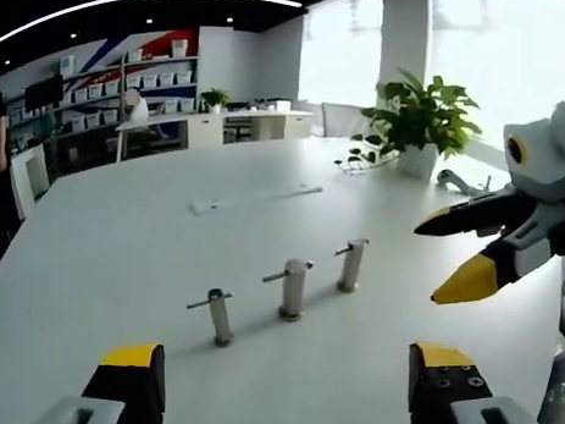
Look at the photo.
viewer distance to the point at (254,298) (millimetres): 276
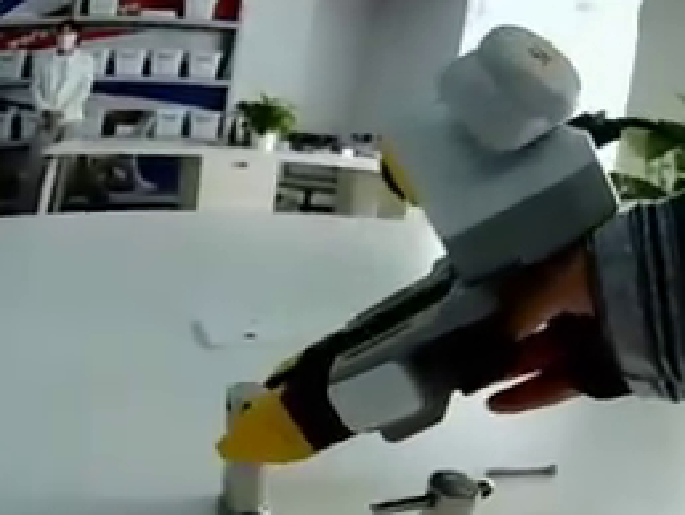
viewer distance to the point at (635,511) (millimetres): 285
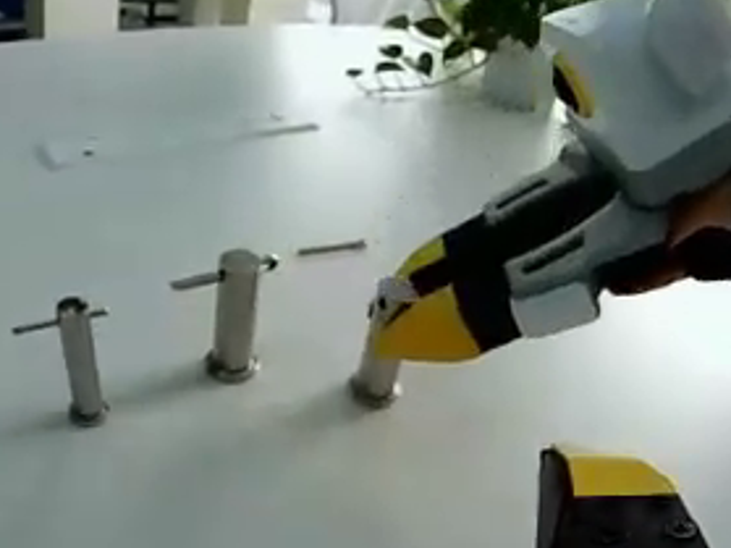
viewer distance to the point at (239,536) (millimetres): 196
